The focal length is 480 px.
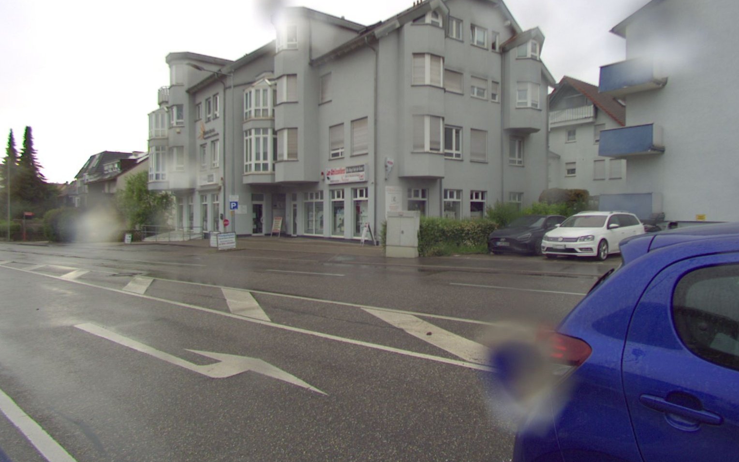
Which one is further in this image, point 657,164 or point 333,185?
point 333,185

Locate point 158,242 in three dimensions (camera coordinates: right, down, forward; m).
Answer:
(-14.67, 0.74, 33.73)

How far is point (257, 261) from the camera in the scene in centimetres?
1762

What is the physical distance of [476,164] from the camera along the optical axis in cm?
2582

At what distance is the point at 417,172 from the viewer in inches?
871

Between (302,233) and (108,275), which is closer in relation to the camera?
(108,275)

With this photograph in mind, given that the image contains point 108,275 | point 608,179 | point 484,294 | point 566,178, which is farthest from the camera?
point 566,178

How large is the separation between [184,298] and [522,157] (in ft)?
77.7

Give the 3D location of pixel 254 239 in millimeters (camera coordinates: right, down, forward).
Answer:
(-6870, 474, 28983)

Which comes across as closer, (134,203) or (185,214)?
(185,214)

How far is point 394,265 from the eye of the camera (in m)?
14.7

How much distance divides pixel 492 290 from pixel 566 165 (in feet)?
112

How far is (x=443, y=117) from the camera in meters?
22.6

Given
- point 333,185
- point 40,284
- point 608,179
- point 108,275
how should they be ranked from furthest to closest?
1. point 608,179
2. point 333,185
3. point 108,275
4. point 40,284

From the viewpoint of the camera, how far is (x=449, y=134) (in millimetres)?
26709

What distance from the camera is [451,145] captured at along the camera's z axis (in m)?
26.6

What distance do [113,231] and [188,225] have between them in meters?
14.8

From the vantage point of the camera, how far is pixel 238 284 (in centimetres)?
1101

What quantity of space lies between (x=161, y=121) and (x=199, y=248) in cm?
1345

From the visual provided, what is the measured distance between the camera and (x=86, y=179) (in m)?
72.7

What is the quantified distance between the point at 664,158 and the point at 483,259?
9732 millimetres

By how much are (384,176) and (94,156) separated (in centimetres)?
6951

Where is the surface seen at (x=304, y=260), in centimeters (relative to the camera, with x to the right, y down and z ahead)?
(-229, 101, 1721)
